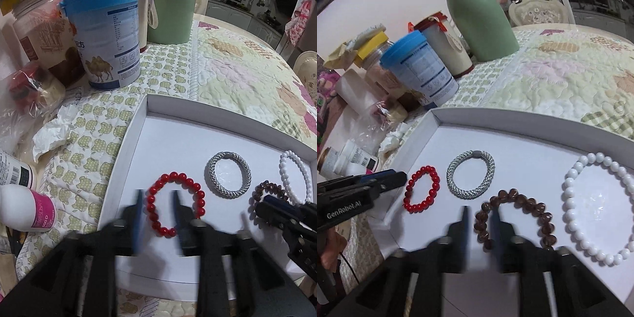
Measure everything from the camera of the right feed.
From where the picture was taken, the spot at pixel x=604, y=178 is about 9.9 centimeters away.
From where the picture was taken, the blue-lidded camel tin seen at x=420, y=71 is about 24.0 centimeters away.
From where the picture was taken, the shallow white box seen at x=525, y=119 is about 14.8 centimeters away.
